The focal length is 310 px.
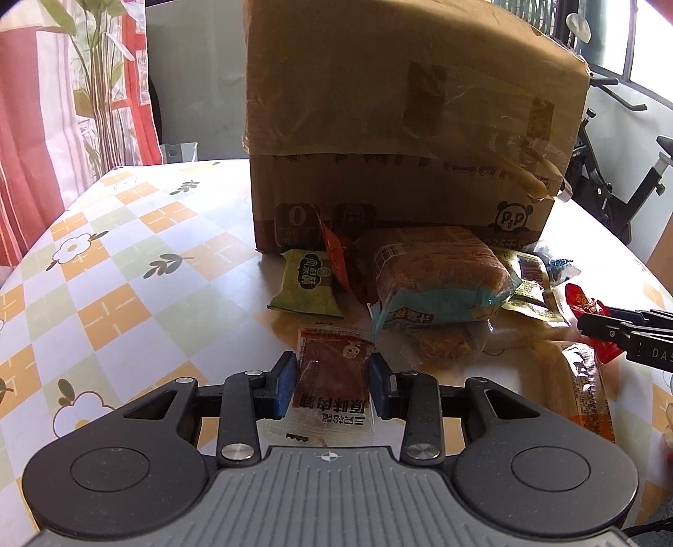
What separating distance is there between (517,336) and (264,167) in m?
0.22

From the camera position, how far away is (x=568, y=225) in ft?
1.26

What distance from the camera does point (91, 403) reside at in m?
0.15

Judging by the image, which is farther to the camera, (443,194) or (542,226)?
(542,226)

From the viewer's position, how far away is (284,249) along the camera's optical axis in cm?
26.1

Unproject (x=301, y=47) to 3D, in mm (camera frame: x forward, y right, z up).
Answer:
(155, -18, 148)

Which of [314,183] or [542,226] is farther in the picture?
[542,226]

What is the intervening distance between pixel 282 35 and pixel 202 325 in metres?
0.20

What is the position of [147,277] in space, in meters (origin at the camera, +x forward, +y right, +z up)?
(0.240, -0.158, 0.007)

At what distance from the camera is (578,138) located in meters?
1.07

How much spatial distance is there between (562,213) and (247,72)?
20.14 inches

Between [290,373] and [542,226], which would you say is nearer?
[290,373]

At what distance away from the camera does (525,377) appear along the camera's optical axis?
187 millimetres

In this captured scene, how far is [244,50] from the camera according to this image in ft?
3.40

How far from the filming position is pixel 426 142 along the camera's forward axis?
0.20 m

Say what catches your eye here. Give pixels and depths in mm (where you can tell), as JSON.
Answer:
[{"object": "clear-wrapped dried-meat packet", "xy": [332, 381]}, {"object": "green snack packet", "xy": [306, 283], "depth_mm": 223}, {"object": "bagged bread loaf", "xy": [438, 277], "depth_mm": 184}, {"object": "taped cardboard box", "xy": [404, 126], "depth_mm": 195}, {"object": "flowered tablecloth", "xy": [105, 294], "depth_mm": 220}]

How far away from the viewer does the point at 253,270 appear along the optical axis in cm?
25.4

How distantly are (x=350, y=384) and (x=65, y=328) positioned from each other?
23.0cm
